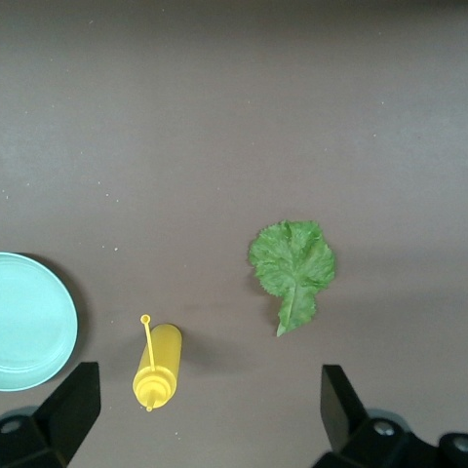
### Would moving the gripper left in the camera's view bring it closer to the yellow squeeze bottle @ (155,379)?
yes

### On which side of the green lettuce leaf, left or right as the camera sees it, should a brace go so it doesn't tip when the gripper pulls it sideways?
left

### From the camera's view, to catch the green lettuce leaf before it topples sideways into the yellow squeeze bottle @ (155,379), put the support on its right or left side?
left

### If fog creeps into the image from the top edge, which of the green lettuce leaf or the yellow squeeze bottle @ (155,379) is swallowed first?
the green lettuce leaf

